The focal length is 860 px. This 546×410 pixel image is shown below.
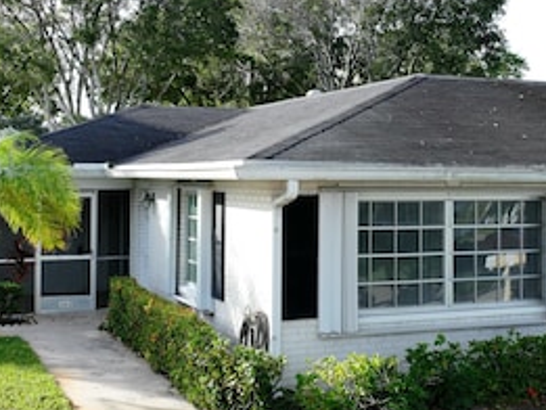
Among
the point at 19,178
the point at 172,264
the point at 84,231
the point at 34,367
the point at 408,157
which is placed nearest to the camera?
the point at 19,178

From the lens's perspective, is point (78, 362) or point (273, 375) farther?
point (78, 362)

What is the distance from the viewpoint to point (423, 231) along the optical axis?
374 inches

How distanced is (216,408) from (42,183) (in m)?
2.80

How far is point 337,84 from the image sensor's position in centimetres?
3451

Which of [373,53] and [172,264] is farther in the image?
[373,53]

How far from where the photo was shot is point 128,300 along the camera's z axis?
1225 centimetres

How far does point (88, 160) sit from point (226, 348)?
24.3ft

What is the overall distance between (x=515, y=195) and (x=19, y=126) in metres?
21.9

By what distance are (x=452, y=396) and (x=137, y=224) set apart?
7.76 metres

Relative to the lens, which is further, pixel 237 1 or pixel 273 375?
pixel 237 1

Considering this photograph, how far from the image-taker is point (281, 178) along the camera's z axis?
329 inches

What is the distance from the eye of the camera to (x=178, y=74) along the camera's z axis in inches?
1260

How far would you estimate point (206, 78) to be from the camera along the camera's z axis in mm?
35181

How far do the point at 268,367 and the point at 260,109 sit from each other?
8718mm

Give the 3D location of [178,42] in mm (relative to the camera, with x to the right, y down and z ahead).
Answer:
(-3175, -5505, 29422)

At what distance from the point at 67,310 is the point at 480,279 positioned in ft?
26.0

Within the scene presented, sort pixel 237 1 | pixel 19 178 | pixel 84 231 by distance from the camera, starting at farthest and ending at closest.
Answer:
pixel 237 1 > pixel 84 231 > pixel 19 178

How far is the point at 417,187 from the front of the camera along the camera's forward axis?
365 inches

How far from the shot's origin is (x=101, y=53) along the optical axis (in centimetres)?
3023

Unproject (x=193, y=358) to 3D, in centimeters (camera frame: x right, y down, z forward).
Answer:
(-83, 161, 919)

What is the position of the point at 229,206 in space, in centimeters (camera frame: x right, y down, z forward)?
(-51, 1, 1026)

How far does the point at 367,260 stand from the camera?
368 inches
